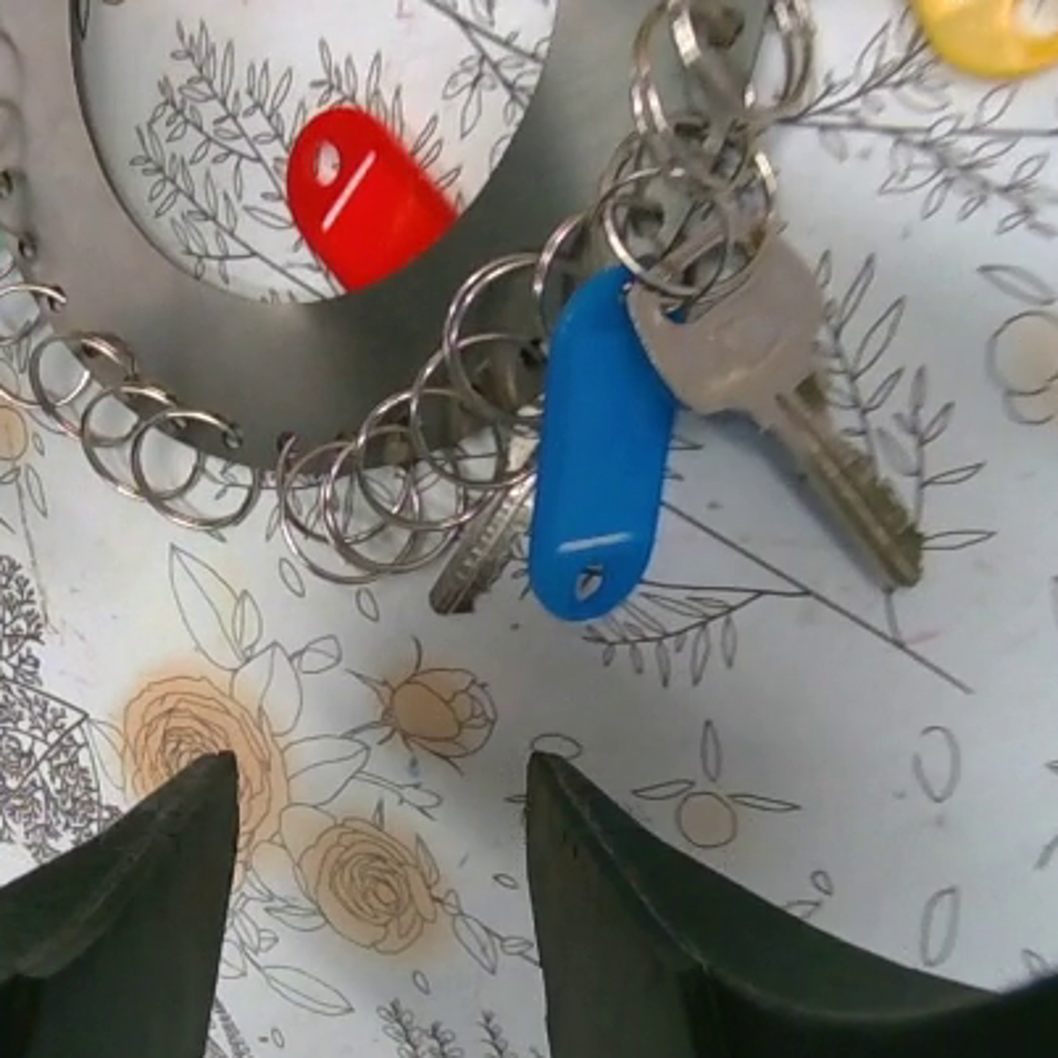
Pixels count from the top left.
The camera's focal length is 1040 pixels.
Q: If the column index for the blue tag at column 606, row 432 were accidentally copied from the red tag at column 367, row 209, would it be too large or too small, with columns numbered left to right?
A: Too small
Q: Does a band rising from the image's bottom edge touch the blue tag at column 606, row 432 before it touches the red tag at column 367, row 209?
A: Yes
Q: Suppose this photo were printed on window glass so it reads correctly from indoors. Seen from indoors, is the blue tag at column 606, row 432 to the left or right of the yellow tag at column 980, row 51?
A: Left
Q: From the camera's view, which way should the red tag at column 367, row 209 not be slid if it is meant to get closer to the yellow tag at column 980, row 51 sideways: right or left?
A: Left
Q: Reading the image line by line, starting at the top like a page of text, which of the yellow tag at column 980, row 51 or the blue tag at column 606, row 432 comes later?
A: The blue tag
